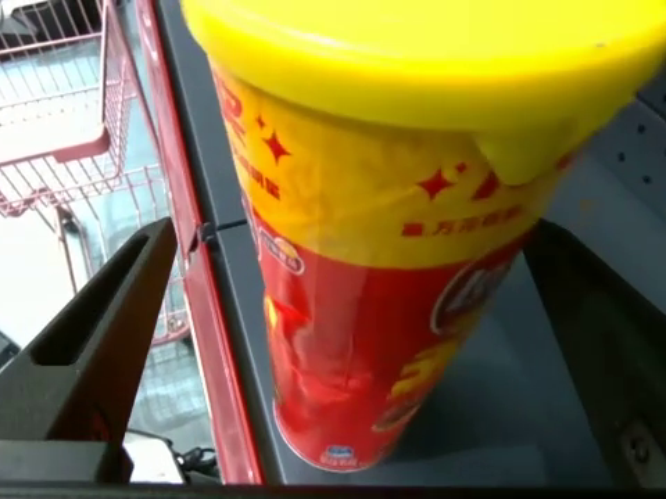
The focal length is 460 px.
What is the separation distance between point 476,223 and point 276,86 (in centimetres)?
3.6

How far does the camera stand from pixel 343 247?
0.074m

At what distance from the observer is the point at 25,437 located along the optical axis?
0.201ft

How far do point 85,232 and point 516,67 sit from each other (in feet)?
4.831

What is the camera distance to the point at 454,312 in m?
0.092

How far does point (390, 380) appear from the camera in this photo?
0.115 m

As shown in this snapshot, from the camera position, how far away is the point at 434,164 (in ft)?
0.191

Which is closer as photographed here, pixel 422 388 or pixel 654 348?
pixel 654 348

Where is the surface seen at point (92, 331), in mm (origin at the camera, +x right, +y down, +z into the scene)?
(-45, 16, 82)

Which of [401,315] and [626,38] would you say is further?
[401,315]

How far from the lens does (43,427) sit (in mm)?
63

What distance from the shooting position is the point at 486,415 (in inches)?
9.03

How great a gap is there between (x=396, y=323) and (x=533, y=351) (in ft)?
0.628

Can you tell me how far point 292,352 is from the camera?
12.0 cm

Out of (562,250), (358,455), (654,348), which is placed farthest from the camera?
(358,455)

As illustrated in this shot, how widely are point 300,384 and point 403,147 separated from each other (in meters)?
0.096

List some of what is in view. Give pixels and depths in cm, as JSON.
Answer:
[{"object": "can", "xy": [383, 277], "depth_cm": 7.9}]

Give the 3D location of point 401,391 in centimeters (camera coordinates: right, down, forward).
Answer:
(1.8, 3.9, 12.4)
